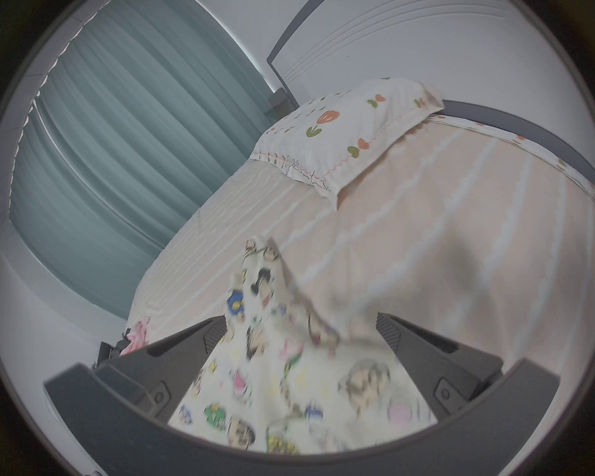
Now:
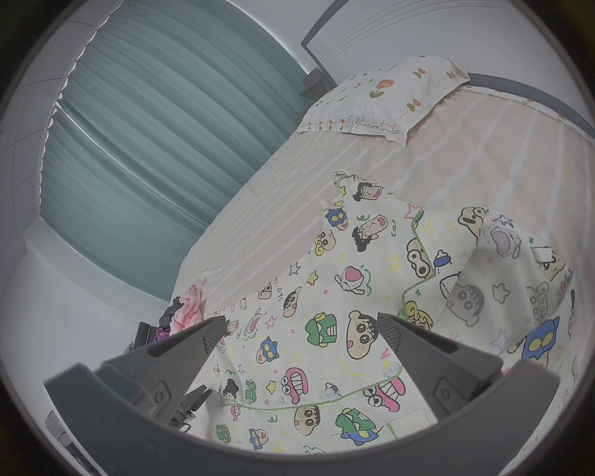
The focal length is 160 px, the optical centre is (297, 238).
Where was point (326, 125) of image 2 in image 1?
[273, 158]
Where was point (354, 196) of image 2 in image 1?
[253, 287]
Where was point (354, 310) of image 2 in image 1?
[237, 416]
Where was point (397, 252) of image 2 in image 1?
[277, 380]
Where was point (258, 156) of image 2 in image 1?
[217, 176]
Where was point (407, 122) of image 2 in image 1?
[343, 176]
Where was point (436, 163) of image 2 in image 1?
[366, 248]
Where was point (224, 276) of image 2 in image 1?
[160, 323]
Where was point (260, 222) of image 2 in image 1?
[192, 270]
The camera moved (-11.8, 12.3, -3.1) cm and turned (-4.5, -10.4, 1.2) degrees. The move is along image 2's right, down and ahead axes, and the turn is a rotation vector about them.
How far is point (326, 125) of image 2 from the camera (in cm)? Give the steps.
Match in image 1: (273, 158)
Lens distortion: too large to triangulate
Depth ≈ 57.4 cm
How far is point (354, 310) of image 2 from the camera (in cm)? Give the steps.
Match in image 1: (237, 416)
Lens distortion: too large to triangulate
Depth ≈ 18.7 cm
